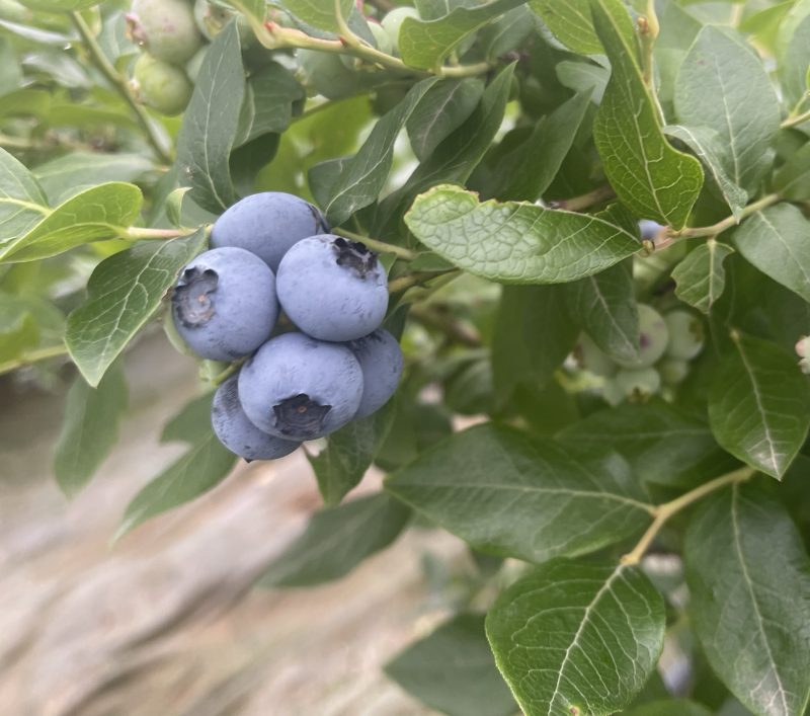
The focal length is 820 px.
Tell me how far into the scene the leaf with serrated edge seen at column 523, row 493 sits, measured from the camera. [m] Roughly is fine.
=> It's about 0.15 m away.
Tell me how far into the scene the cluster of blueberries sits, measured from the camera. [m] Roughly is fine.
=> It's about 0.10 m away.
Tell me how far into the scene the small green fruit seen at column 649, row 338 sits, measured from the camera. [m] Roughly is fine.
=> It's about 0.15 m away.
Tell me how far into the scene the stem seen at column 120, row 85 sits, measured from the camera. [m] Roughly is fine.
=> It's about 0.17 m away.
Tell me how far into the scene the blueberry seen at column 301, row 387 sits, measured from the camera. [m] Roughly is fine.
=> It's about 0.10 m away.
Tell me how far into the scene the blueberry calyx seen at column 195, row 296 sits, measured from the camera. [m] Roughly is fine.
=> It's about 0.10 m away.
